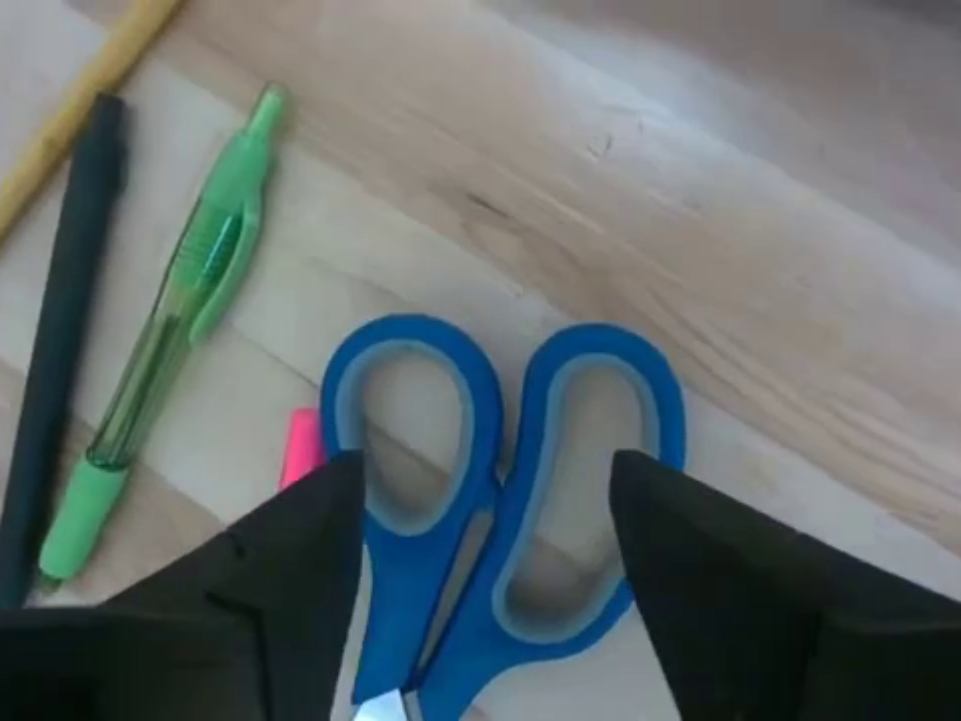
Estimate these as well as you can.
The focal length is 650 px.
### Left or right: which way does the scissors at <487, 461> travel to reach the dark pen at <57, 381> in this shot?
Left

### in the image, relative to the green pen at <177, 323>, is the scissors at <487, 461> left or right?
Right

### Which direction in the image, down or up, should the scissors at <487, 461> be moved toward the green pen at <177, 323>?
Up

